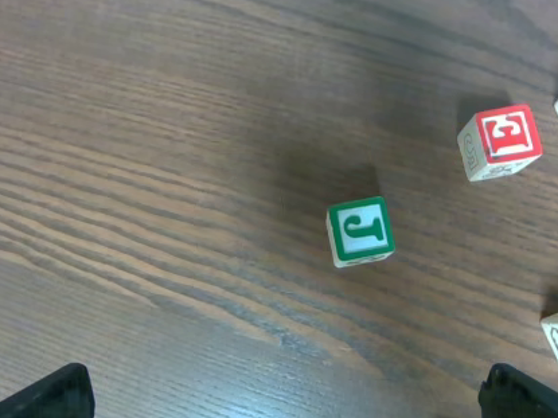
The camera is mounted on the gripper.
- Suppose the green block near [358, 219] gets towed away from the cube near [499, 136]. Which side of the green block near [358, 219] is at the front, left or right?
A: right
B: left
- B
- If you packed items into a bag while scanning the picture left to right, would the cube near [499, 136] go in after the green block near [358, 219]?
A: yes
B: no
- A
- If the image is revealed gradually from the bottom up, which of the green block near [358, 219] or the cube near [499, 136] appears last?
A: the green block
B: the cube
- B
